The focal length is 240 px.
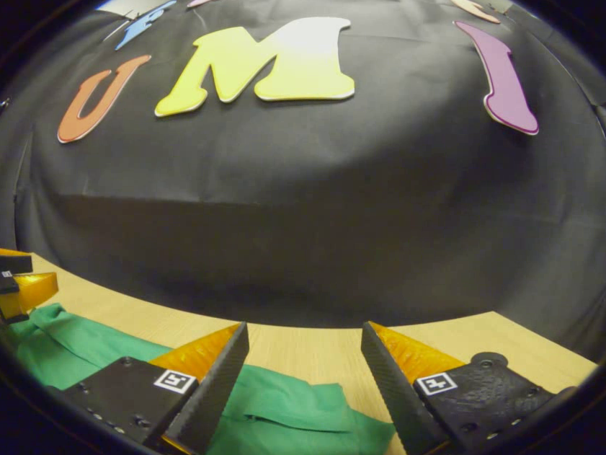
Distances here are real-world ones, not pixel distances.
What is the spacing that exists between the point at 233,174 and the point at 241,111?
4.37 inches

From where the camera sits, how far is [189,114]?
0.290m

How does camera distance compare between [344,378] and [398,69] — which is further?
[398,69]

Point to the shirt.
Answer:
(292, 422)

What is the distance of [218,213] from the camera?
0.284 m

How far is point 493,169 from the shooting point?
252 millimetres

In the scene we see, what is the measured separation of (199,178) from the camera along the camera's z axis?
0.932 ft

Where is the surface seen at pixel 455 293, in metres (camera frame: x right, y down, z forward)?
(0.229, 0.114, 0.276)

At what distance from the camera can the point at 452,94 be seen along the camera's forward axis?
0.801 ft

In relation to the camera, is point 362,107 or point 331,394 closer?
point 331,394

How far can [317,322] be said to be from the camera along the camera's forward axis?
293mm

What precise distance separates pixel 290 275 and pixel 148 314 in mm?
235

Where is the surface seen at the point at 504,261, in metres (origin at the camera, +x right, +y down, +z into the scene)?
(0.331, 0.064, 0.266)

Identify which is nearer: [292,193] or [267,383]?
[267,383]

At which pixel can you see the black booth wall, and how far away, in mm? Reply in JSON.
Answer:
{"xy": [307, 249], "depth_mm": 284}

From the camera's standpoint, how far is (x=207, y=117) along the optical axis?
0.287m

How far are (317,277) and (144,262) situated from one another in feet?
0.893

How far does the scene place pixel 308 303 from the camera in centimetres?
29.0

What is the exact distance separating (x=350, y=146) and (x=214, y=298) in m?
0.299
